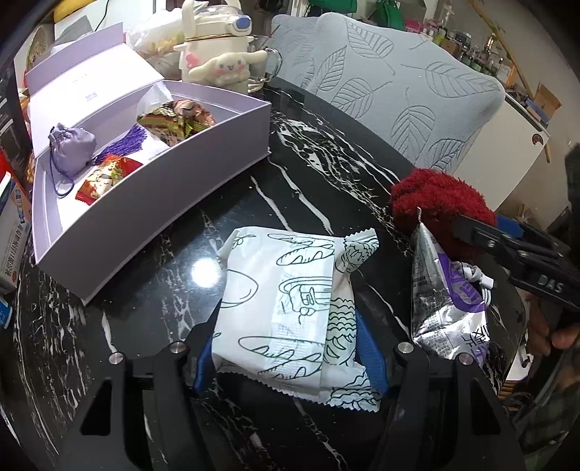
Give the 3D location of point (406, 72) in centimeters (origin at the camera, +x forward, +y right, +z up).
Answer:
(29.1, 23.1, 34.0)

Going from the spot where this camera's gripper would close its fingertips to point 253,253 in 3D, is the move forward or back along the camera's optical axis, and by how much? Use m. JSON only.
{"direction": "back", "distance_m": 0.034}

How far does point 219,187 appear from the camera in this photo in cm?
18.2

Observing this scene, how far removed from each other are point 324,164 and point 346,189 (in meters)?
0.040

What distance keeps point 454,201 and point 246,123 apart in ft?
0.578

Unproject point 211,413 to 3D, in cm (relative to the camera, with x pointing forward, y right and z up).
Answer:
(9.3, -4.4, -9.4)

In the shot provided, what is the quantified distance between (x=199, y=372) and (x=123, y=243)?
0.113 meters

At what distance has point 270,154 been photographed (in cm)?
21.7

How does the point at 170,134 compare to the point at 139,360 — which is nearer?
the point at 139,360

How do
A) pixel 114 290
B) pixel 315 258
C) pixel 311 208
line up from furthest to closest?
1. pixel 311 208
2. pixel 114 290
3. pixel 315 258

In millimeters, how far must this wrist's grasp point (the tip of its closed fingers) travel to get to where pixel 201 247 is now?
73

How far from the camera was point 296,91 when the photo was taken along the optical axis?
35.1cm

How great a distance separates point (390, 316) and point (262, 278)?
10.0 cm

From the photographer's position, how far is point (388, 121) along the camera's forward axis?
1.149 feet

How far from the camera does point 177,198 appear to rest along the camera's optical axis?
0.150 metres

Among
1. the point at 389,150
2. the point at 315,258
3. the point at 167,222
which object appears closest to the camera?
the point at 315,258

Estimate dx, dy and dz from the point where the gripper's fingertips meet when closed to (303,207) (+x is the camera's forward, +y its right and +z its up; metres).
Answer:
(0.051, 0.012, 0.066)

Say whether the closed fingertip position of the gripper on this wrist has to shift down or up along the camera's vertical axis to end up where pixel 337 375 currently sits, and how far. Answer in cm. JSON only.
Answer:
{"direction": "down", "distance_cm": 1.9}

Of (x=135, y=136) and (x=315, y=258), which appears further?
(x=135, y=136)

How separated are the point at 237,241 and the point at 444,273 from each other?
0.378ft

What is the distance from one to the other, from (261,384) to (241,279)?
0.215ft

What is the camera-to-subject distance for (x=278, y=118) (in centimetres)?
26.8

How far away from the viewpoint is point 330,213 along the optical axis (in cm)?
18.1

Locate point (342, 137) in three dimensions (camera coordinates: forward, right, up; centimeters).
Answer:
(25.9, 6.9, 14.0)

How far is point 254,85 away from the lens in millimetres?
321

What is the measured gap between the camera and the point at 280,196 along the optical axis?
0.605 feet

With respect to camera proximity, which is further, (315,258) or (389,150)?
(389,150)
